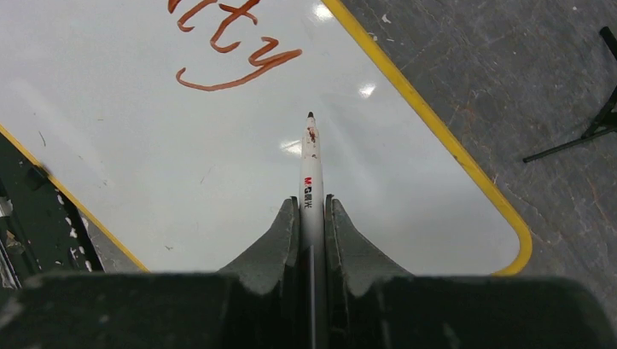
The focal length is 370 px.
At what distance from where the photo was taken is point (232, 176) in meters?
0.246

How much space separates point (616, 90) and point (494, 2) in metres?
0.169

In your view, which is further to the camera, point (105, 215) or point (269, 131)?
point (105, 215)

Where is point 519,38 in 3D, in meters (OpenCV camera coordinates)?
(0.238, -0.153, 0.404)

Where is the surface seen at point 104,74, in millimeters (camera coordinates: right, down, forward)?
(-134, -66, 244)

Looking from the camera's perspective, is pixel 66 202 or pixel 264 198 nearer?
pixel 264 198

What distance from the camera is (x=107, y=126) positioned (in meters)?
0.265

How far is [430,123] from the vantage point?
0.598ft

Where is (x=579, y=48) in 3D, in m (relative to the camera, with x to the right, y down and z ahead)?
(0.317, -0.147, 0.414)

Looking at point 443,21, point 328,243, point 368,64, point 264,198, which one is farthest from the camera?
point 443,21

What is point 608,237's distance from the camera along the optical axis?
1.394 feet

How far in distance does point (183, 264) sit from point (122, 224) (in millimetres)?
61

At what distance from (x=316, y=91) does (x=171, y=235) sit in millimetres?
176

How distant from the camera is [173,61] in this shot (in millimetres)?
219

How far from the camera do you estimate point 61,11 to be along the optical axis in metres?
0.232

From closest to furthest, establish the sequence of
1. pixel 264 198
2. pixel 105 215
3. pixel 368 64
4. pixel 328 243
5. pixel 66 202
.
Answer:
pixel 328 243
pixel 368 64
pixel 264 198
pixel 105 215
pixel 66 202

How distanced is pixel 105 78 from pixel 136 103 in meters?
0.026

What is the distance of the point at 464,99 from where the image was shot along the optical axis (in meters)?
0.396

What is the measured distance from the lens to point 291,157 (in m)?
0.223

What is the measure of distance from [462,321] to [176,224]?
281 millimetres

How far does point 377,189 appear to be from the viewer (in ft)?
0.695

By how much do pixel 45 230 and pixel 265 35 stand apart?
0.292m

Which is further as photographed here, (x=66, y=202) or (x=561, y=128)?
(x=561, y=128)
